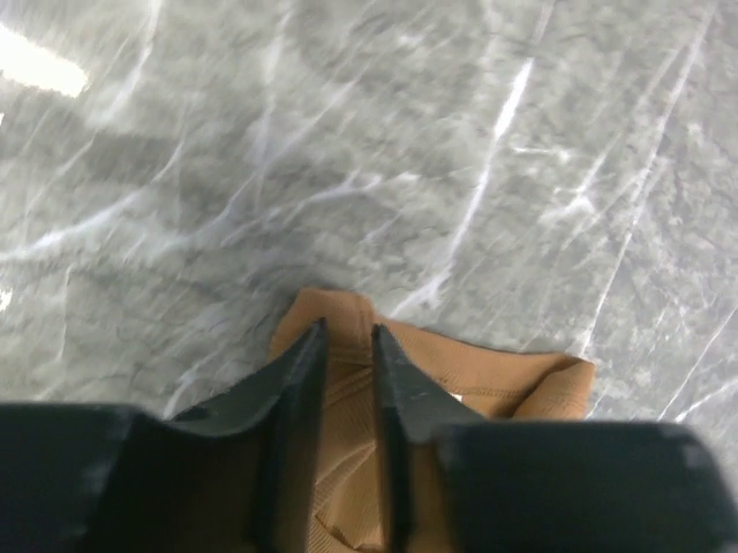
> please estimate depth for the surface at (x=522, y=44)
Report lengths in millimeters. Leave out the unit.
169
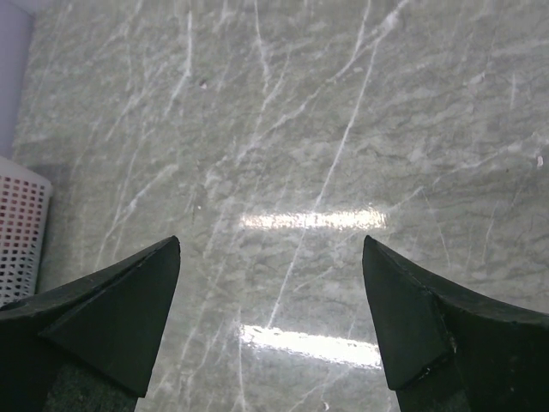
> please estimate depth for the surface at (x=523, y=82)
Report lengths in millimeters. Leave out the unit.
261
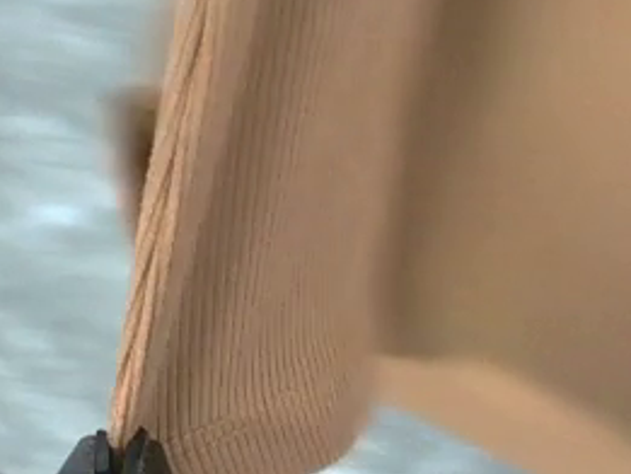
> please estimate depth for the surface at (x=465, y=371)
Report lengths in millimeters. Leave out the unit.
197
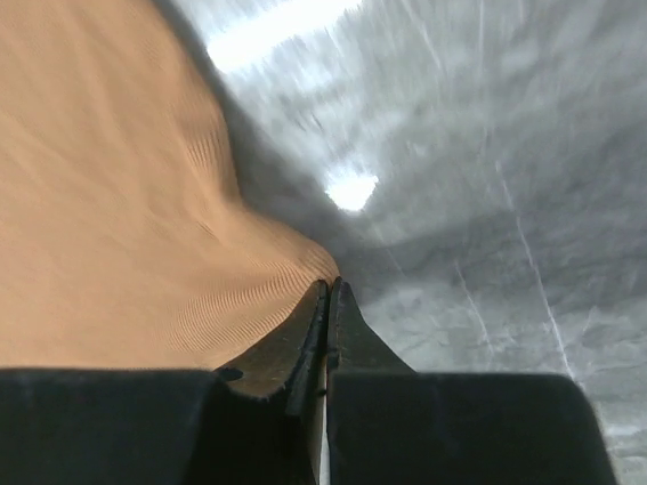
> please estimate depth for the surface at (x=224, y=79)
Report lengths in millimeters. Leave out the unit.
144
